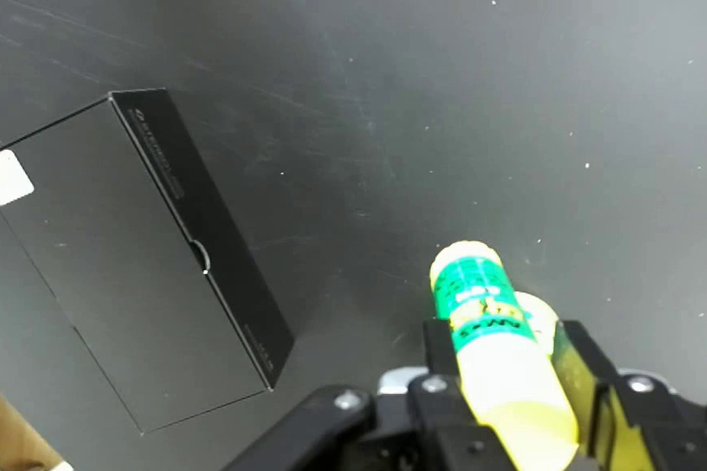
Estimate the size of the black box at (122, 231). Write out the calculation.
Real span ≈ 19.5 cm
Edges: (64, 118), (213, 408)
Span in the image = sqrt((213 - 64)^2 + (408 - 118)^2) = 326 px
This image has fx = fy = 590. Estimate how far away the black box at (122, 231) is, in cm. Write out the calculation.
Depth = focal length * real span / span in the image = 590 * 19.5 / 326 = 35.3 cm
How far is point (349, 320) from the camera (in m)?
0.452
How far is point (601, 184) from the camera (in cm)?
40.9
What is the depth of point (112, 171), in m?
0.339
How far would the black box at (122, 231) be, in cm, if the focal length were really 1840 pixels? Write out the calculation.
Depth = focal length * real span / span in the image = 1840 * 19.5 / 326 = 110.1 cm
